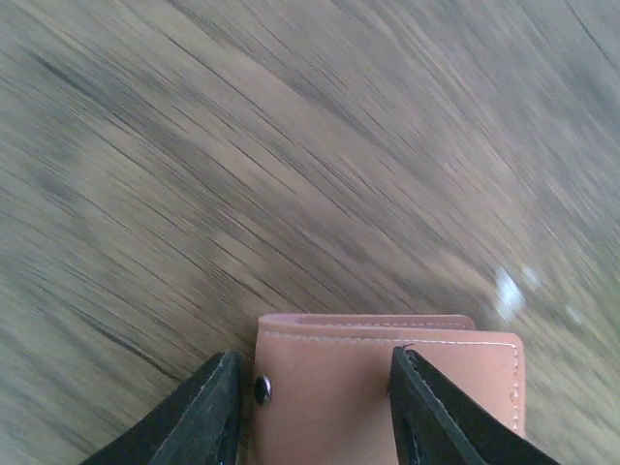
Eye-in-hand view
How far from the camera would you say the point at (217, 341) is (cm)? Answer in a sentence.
The range from the camera to the point at (217, 341) is 9.7cm.

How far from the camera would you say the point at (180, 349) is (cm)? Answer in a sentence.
The range from the camera to the point at (180, 349) is 9.4cm.

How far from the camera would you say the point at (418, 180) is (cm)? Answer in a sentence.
The range from the camera to the point at (418, 180) is 12.0cm.

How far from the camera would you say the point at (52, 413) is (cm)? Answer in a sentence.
The range from the camera to the point at (52, 413) is 8.4cm.

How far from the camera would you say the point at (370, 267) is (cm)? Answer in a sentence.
The range from the camera to the point at (370, 267) is 11.3cm.

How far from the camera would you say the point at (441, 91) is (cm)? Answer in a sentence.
The range from the camera to the point at (441, 91) is 12.5cm.

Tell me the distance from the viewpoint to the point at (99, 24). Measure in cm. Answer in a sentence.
The depth of the point at (99, 24) is 9.3cm.

